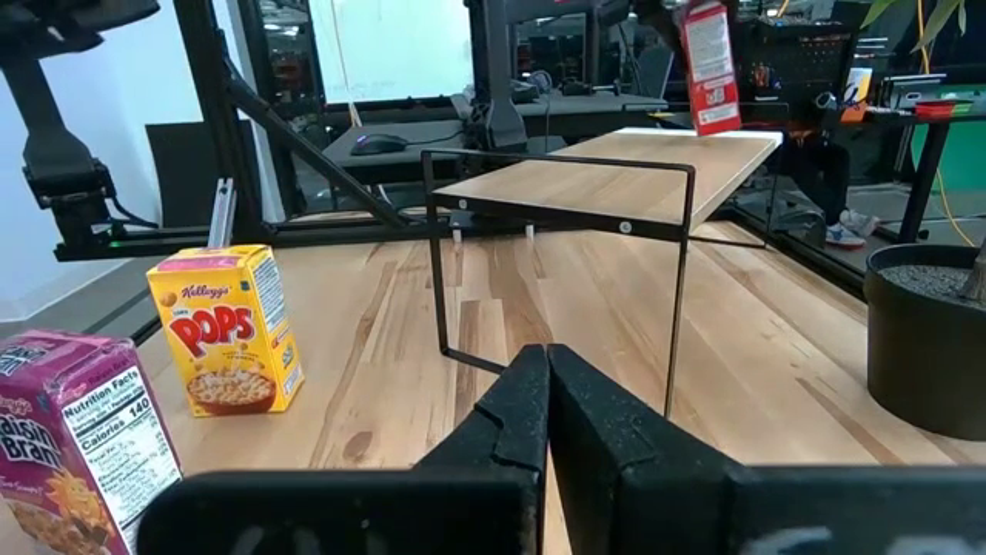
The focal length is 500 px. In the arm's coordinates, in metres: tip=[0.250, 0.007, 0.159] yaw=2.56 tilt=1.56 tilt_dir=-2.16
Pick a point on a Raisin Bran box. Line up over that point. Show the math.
Raisin Bran box: pixel (87, 452)
Where the gripper would land: below the picture
Offset right in the picture ≈ -0.206 m
Offset up in the picture ≈ 0.090 m
Picture right, in the arm's axes = (cos(yaw), sin(yaw)) = (cos(2.56), sin(2.56)) = (-0.836, 0.549)
Picture up, in the arm's axes = (-sin(yaw), cos(yaw)) = (-0.549, -0.836)
Move = offset right × picture right + offset up × picture up = -0.206 × (-0.836, 0.549) + 0.090 × (-0.549, -0.836) = (0.123, -0.188) m
Goal = tip + move = (0.250, 0.007) + (0.123, -0.188) = (0.373, -0.181) m
Distance to move = √(0.123² + (-0.188)²) = 0.225 m
Already lined up (within 0.02 m)? 0.225 ≥ 0.02, so no
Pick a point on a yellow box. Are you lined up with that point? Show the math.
Yellow box: pixel (217, 292)
Where the gripper would land: below the picture
Offset right in the picture ≈ -0.208 m
Offset up in the picture ≈ 0.220 m
Picture right, in the arm's axes = (cos(yaw), sin(yaw)) = (cos(2.56), sin(2.56)) = (-0.836, 0.549)
Picture up, in the arm's axes = (-sin(yaw), cos(yaw)) = (-0.549, -0.836)
Move = offset right × picture right + offset up × picture up = -0.208 × (-0.836, 0.549) + 0.220 × (-0.549, -0.836) = (0.053, -0.298) m
Goal = tip + move = (0.250, 0.007) + (0.053, -0.298) = (0.303, -0.291) m
Distance to move = √(0.053² + (-0.298)²) = 0.303 m
Lined up (within 0.02 m)? 0.303 ≥ 0.02, so no
